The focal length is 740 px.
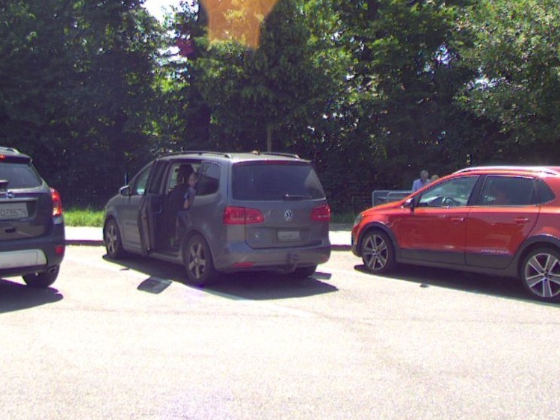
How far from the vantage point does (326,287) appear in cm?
917

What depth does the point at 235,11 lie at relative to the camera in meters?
18.3

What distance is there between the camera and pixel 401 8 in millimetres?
25863

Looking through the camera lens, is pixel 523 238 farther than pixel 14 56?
No

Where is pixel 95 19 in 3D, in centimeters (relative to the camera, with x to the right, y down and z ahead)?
(-658, -652, 2558)

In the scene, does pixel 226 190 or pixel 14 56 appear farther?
pixel 14 56

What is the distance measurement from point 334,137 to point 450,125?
375cm

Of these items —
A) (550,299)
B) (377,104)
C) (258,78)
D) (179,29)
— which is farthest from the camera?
(179,29)

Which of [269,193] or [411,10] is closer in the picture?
[269,193]

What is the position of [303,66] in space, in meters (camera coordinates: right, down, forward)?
(0.53, -3.31, 17.79)

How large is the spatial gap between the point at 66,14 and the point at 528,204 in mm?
22061

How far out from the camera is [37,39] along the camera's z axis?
28.6 metres

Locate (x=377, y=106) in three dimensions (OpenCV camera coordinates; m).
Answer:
(3.15, -3.28, 24.78)

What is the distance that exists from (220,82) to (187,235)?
9572 millimetres

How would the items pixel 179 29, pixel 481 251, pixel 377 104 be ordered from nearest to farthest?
pixel 481 251 → pixel 377 104 → pixel 179 29

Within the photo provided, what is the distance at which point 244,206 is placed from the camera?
875 centimetres

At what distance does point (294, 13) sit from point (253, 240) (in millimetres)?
10708

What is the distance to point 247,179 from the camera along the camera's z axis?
898 cm

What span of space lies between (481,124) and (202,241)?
19144mm

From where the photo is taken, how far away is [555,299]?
873cm

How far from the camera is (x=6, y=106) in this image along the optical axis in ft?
79.7

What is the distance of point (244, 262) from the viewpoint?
346 inches

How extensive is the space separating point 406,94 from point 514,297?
16.8 meters
